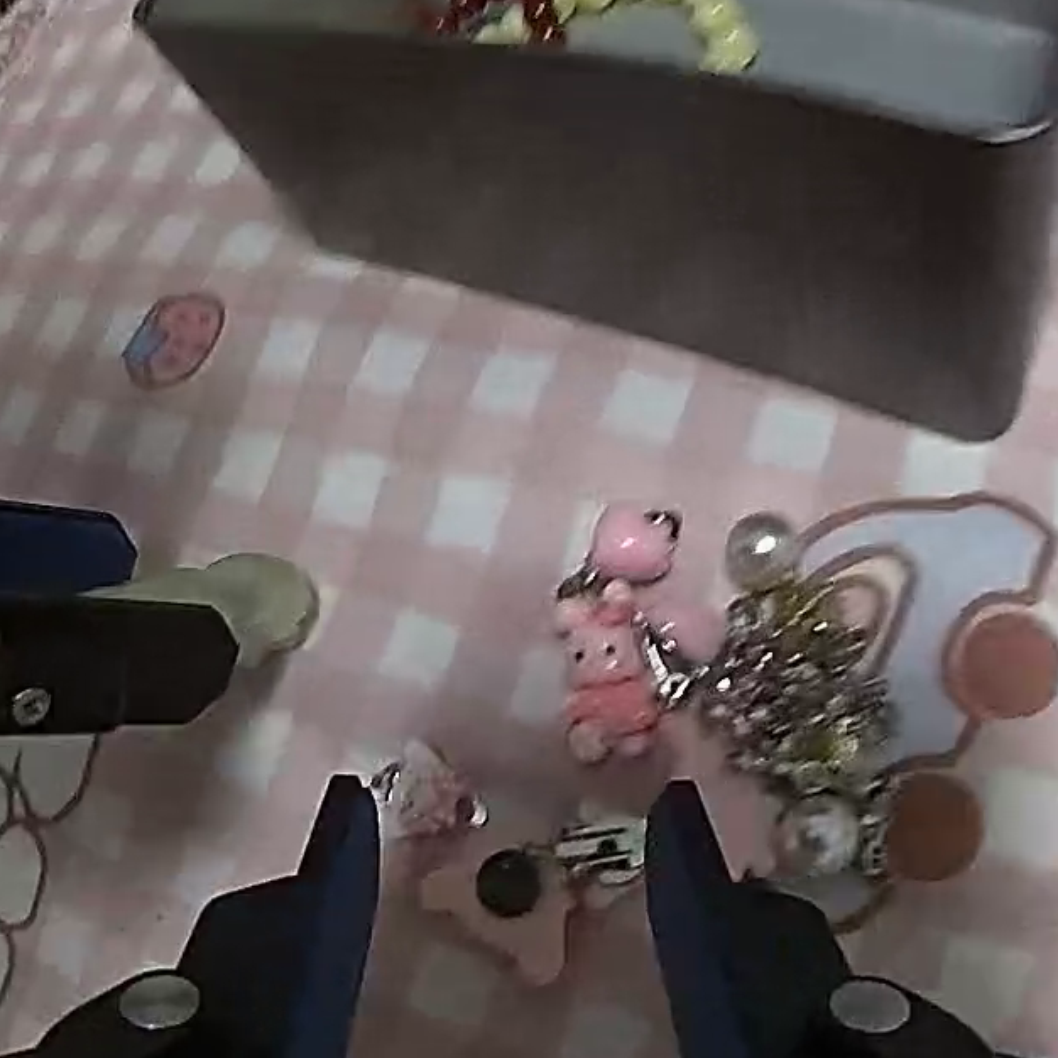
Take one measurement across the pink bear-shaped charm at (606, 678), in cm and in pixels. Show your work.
Actual size ~ 2.5 cm
Edge pixels: (593, 593), (618, 755)
Apparent size = sqrt((618 - 593)**2 + (755 - 593)**2) = 164 px
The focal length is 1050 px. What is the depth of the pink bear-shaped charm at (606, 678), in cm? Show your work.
Depth = focal length * actual size / apparent size = 1050 * 2.5 / 164 = 16.0 cm
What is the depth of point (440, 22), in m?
0.21
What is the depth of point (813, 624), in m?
0.14
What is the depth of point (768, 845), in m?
0.14
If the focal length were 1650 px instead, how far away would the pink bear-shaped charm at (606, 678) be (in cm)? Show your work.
Depth = focal length * actual size / apparent size = 1650 * 2.5 / 164 = 25.2 cm
